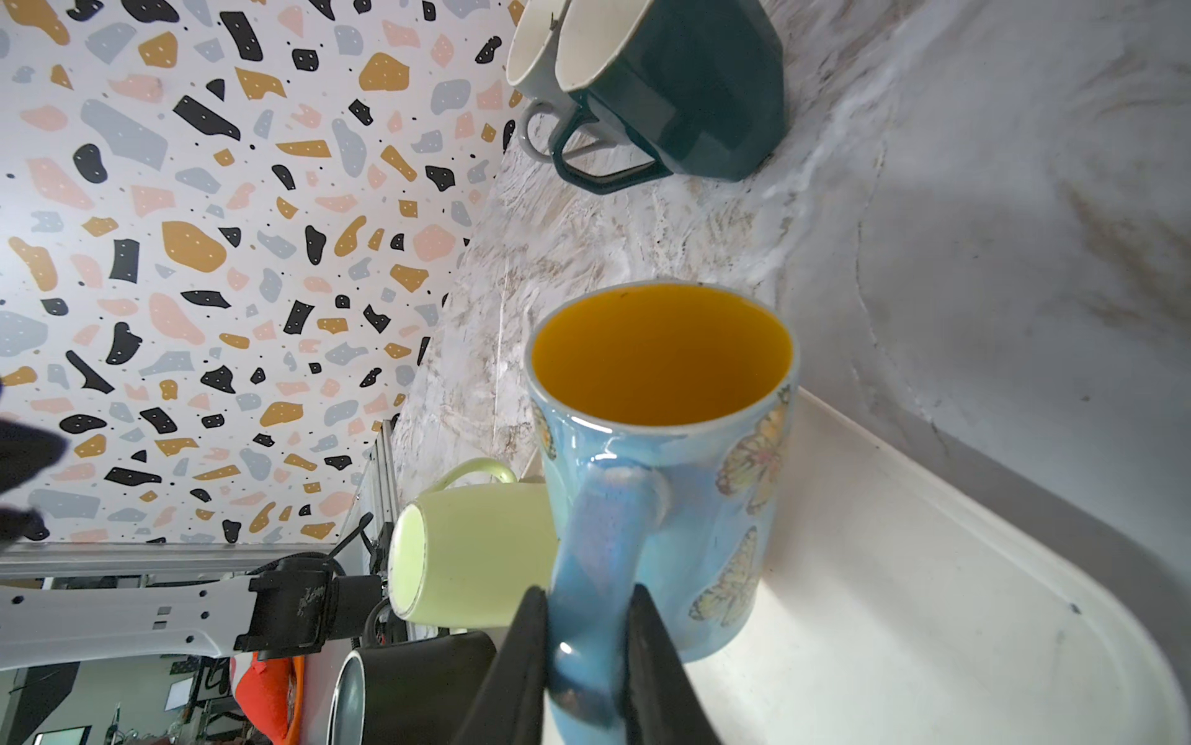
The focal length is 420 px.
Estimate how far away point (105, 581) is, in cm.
64.6
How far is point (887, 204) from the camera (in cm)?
18.4
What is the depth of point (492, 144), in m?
0.633
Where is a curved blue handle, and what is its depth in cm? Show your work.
Position in the image: (618, 503)
Endpoints: (550, 592), (628, 607)
Span in the image = √((628 - 550)² + (607 - 592)²) = 79 px
True span ≈ 1.6 cm
Depth = focal length · true span / span in the image = 420 · 1.6 / 79 = 8.5 cm
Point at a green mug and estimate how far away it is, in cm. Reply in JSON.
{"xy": [473, 549], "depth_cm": 22.5}
